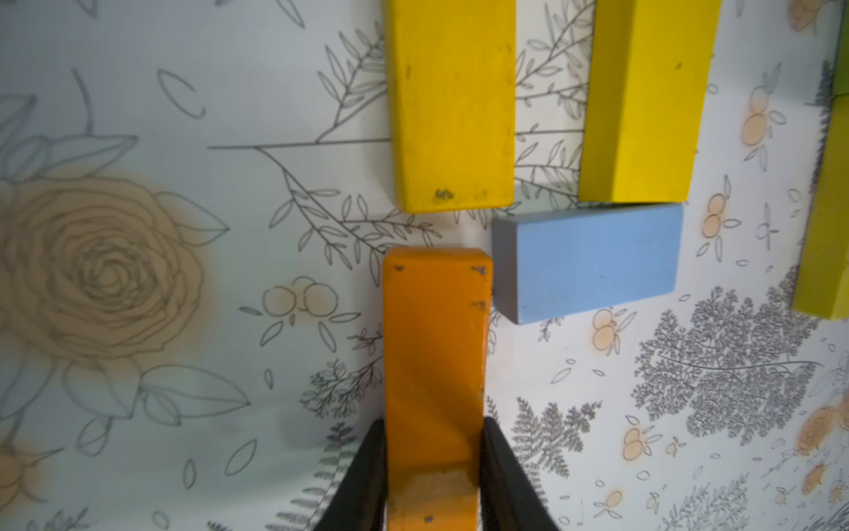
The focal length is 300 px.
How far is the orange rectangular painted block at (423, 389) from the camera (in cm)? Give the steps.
Actual size ≈ 2.7 cm
Edge pixels: (385, 389), (484, 389)
Apparent size = 484 − 385 = 99 px
Depth = focal length × actual size ÷ apparent size = 300 × 2.7 ÷ 99 = 8.2 cm
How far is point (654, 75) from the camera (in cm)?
8.2
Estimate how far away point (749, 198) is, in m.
0.122
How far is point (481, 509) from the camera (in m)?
0.087
